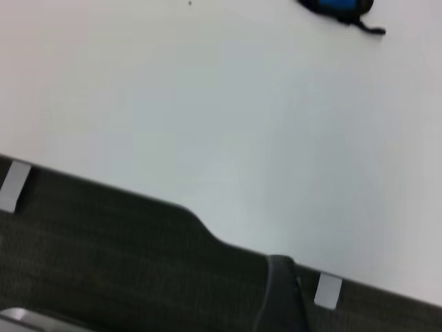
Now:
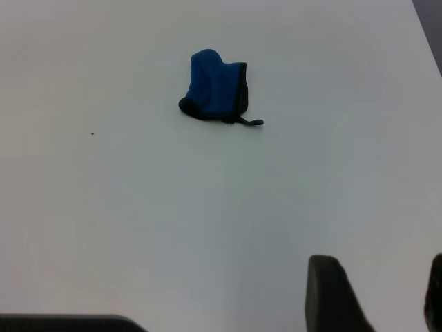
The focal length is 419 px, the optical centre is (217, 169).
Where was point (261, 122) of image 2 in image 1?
[383, 31]
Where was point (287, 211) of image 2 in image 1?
[384, 141]
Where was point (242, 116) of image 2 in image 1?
[362, 18]
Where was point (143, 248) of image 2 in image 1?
[221, 144]
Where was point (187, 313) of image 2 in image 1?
[251, 219]
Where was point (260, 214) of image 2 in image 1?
[352, 138]
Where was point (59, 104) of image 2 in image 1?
out of view
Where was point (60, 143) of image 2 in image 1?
[155, 9]
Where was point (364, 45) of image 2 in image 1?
out of view
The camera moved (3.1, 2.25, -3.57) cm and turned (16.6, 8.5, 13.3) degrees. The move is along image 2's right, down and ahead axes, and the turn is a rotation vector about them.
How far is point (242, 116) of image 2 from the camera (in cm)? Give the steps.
Same point in image 1: (362, 18)
Lens distortion: small
Corrected for the turn = (362, 18) rotated by (-16.6, -8.5, -13.3) degrees = (267, 128)
Disparity in x = 267 − 242 = 25 px
Pixels from centre = 267 − 217 = 50 px
Depth = (focal length × move right − pixels from centre × move ahead) ÷ disparity = (419 × 3.1 − 50 × (-3.57)) ÷ 25 = (1298.9 − (-178.5)) ÷ 25 = 1477.4 ÷ 25 = 59.1 cm
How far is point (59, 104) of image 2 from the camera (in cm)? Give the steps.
Same point in image 1: out of view, so can't triangulate
Depth by eye ≈ 60.6 cm
